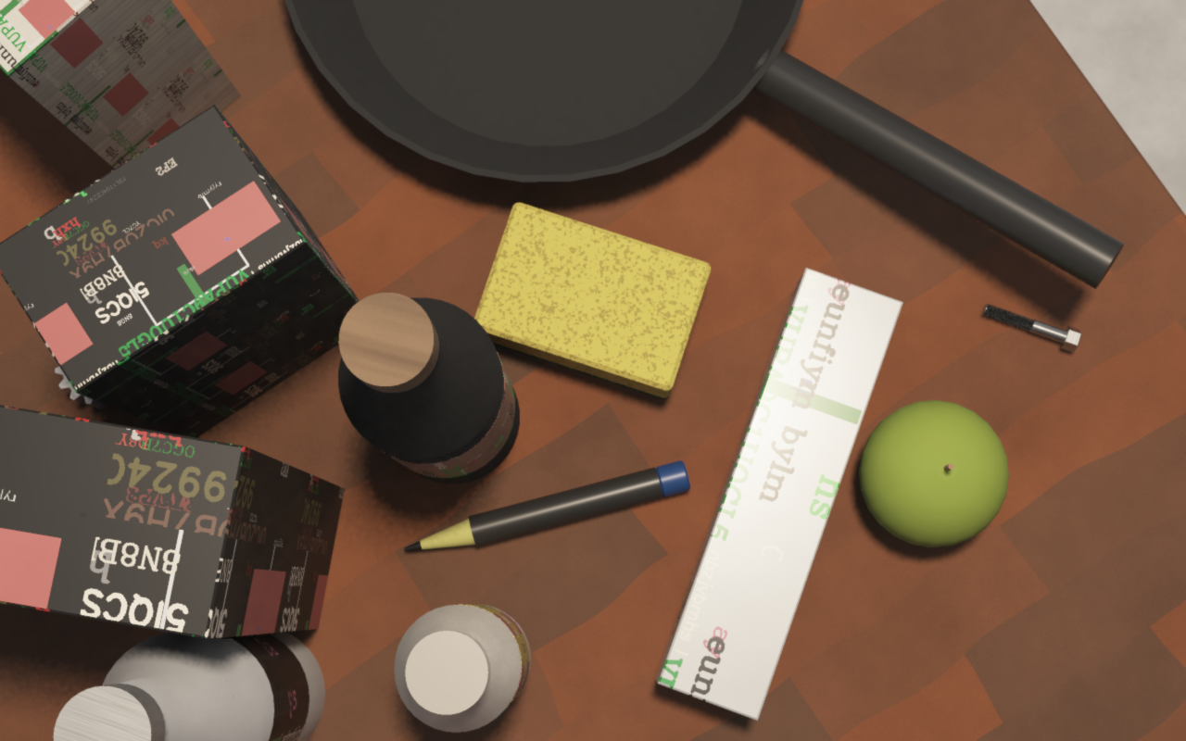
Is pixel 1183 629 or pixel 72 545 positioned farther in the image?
pixel 1183 629

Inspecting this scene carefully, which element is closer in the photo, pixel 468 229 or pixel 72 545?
pixel 72 545

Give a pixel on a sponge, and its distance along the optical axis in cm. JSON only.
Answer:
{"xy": [592, 300], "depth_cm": 73.8}

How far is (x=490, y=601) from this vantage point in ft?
2.485

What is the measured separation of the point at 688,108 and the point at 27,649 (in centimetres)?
37.9

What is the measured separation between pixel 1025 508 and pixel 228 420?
0.358 m

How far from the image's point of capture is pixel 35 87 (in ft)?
2.096

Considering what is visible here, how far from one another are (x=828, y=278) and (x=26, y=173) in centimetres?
36.8

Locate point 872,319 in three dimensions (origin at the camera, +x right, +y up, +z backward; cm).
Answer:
(11.9, 2.2, -73.2)

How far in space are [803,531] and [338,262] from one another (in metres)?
0.242

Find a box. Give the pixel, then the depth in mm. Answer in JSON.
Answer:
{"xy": [778, 494], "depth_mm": 722}

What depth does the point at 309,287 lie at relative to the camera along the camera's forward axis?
2.163 feet

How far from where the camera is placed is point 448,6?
31.11 inches

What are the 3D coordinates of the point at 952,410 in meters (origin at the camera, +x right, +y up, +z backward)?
(0.151, -0.017, -0.720)

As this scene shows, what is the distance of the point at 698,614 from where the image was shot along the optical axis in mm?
716

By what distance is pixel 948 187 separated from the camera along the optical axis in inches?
28.34

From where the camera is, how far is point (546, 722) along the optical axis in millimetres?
750

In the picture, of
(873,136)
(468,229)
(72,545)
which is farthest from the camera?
(468,229)

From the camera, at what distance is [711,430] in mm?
767
